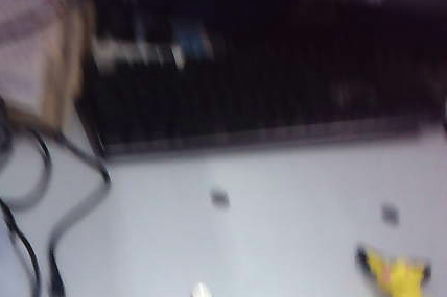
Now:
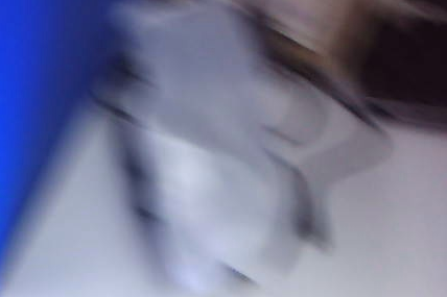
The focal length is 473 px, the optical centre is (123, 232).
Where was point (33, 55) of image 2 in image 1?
out of view
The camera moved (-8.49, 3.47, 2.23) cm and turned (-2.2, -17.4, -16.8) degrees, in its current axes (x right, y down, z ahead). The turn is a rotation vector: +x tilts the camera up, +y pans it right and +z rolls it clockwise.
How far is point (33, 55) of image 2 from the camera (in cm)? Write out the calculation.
Match in image 1: out of view, so can't triangulate
Estimated depth ≈ 28.4 cm
